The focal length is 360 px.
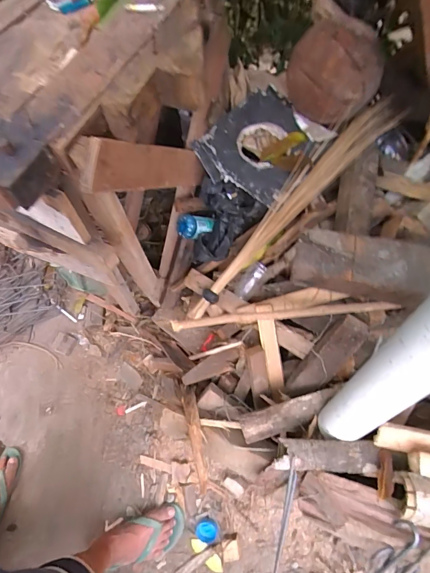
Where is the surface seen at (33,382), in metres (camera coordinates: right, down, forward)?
(-0.605, 0.320, 1.187)

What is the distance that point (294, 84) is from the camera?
91.3 centimetres

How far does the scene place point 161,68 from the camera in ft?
1.986

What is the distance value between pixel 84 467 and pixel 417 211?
1136mm

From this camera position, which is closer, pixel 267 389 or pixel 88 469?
pixel 267 389

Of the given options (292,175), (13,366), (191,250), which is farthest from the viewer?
(13,366)

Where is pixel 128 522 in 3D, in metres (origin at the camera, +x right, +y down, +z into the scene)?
(-0.231, 0.632, 0.956)

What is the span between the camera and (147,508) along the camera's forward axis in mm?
1001

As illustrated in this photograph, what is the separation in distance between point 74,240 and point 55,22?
514 mm

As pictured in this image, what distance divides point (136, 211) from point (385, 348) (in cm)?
76.5

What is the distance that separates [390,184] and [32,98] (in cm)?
79.3

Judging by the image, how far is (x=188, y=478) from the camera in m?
0.995

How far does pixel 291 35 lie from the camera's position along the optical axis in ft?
3.799

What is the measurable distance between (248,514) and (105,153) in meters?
0.932

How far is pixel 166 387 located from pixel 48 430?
1.364 ft

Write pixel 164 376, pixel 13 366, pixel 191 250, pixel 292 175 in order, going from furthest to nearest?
pixel 13 366, pixel 164 376, pixel 191 250, pixel 292 175

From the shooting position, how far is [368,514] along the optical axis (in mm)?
660

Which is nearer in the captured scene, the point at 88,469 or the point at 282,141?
the point at 282,141

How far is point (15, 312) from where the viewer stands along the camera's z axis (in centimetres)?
124.3

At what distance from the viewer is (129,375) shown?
1132 mm

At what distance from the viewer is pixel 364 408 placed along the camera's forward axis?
0.623m

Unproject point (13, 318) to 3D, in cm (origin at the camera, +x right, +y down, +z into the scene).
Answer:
(-70.0, 11.0, 123.7)
